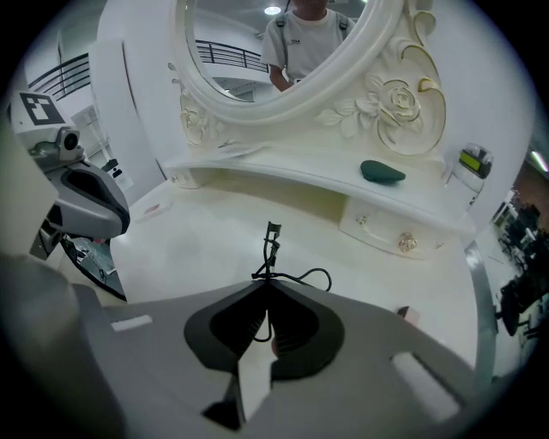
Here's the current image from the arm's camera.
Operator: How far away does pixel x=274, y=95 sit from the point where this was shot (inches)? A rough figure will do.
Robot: I'd estimate 7 in.
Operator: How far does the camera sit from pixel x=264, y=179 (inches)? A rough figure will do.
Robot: The depth is 13 in.
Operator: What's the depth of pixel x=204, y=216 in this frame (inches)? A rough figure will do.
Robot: 10 in or so.
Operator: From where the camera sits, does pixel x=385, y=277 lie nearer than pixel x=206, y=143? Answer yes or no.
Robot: Yes.
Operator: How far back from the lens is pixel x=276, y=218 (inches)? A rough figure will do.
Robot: Roughly 9 in.
